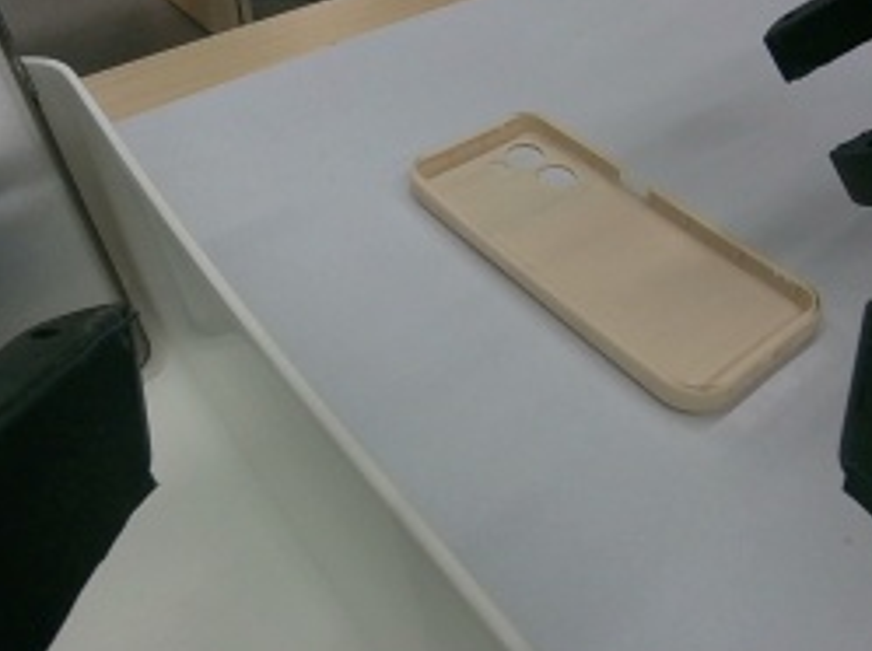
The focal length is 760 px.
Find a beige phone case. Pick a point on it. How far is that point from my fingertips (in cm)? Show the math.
Where the fingertips would meet: pixel (498, 327), depth ~ 11.4 cm
Beige phone case: pixel (667, 295), depth ~ 29.7 cm
Forward = object depth - fingertip depth = 29.7 - 11.4 = 18.3 cm
Right of the fingertips ~ 8.2 cm
Down from the fingertips ~ 0.0 cm
Total distance = sqrt(forward**2 + right**2 + down**2) = sqrt(18.3**2 + 8.2**2 + 0.0**2) = 20.1 cm
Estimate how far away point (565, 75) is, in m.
0.426
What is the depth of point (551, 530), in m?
0.225
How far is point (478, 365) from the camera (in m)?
0.272
